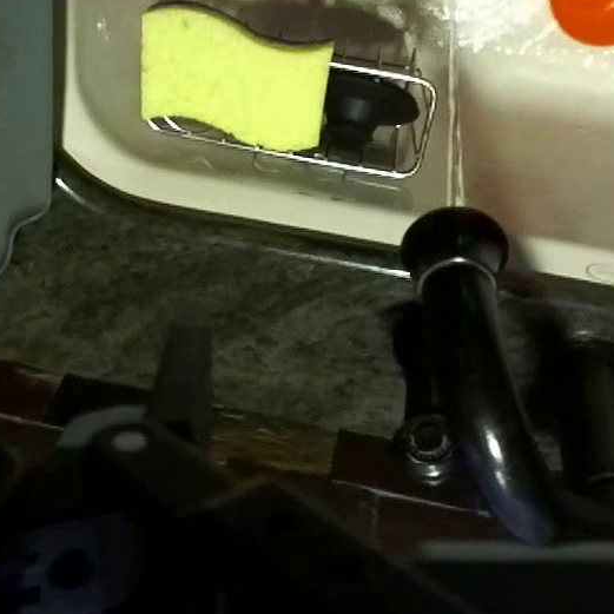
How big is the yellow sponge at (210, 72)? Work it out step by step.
True size: about 11.3 cm
Edges: (141, 55), (323, 100)
Apparent size = sqrt((323 - 141)^2 + (100 - 55)^2) = 187 px
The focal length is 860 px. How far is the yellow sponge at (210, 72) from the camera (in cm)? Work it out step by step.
Distance from the camera = focal length * true size / apparent size = 860 * 11.3 / 187 = 52.0 cm
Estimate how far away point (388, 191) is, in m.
0.56
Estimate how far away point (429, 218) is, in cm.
27.1
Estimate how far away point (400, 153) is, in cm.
57.0
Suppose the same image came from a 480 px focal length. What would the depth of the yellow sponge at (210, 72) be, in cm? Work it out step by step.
Distance from the camera = focal length * true size / apparent size = 480 * 11.3 / 187 = 29.0 cm
